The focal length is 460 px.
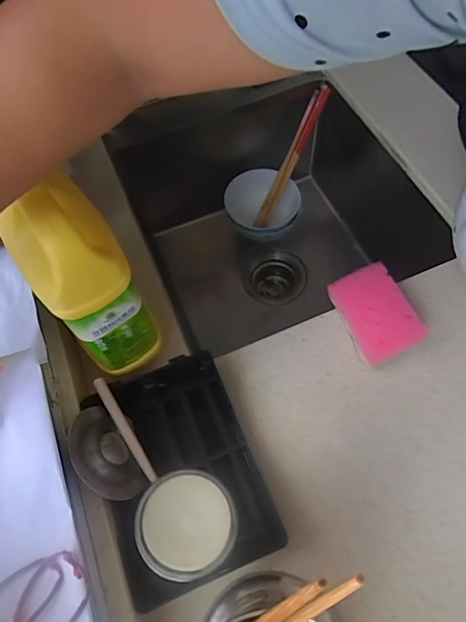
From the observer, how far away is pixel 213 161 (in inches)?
31.58

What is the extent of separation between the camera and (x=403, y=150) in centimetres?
61.0

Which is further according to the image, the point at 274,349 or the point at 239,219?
the point at 239,219

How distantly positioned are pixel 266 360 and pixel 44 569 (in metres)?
0.27

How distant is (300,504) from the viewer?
0.42 meters

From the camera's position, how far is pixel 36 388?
1.237 feet

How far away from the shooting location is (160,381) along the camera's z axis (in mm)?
462

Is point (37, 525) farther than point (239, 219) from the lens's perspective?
No

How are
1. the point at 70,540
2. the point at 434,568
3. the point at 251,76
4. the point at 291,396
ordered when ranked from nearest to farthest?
the point at 251,76 → the point at 70,540 → the point at 434,568 → the point at 291,396

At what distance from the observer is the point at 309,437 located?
1.455 feet

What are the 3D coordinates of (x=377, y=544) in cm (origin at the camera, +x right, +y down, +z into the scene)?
(12.4, 20.1, 39.4)

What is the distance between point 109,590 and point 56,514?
73 millimetres

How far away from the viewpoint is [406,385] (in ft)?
1.51

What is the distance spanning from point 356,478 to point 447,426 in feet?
0.34

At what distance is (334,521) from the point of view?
407 millimetres

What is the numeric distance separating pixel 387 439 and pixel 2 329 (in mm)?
378

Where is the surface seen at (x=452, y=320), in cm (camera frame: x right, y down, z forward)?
(23.4, 1.0, 48.8)

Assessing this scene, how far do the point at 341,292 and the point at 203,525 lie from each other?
0.26 m

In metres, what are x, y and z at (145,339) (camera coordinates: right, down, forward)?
(-0.082, 0.027, 0.425)

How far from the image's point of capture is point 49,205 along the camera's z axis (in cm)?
29.0

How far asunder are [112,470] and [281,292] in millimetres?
514

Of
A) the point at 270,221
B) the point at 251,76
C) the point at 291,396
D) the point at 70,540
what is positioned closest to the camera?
the point at 251,76

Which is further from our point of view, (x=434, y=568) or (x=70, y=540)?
(x=434, y=568)
